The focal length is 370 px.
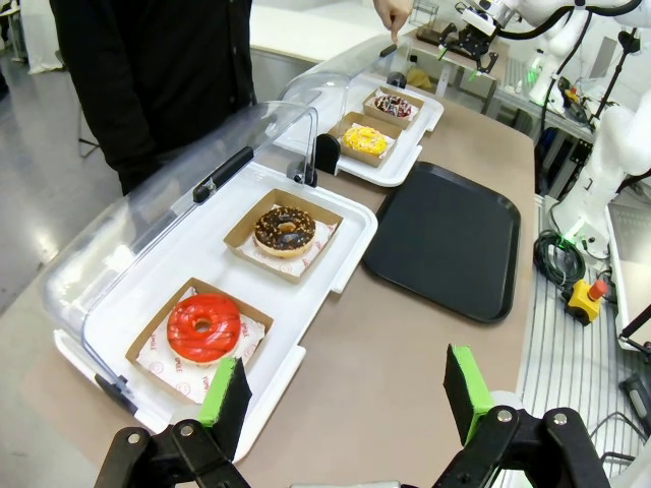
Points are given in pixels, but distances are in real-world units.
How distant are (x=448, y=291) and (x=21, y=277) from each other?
1687 millimetres

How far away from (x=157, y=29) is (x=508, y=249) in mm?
705

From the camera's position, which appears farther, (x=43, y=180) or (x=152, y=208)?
(x=43, y=180)

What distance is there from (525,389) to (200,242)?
1.875 feet

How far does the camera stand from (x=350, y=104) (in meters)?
0.866

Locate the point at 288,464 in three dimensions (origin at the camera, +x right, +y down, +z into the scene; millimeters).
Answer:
(-49, 222, 362)

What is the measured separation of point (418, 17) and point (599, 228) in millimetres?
1489

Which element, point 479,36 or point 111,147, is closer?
point 111,147

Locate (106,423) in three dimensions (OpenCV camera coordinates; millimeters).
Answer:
(-270, 191, 351)

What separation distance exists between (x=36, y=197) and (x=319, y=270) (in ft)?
6.189

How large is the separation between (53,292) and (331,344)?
332 mm

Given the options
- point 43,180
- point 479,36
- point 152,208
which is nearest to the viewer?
point 152,208

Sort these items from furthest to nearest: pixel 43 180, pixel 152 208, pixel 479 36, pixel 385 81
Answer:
pixel 43 180
pixel 385 81
pixel 479 36
pixel 152 208

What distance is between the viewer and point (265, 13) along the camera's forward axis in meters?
1.359

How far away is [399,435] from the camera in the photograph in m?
0.398

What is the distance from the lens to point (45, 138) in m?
1.830

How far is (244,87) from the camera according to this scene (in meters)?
0.662

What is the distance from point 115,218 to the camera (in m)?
0.340

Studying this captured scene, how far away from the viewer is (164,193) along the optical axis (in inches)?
14.57

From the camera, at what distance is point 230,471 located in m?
0.076

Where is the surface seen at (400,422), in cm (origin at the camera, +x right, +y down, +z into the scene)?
(8.1, 19.1, 40.8)

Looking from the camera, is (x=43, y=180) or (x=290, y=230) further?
(x=43, y=180)

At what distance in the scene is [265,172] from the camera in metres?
0.631
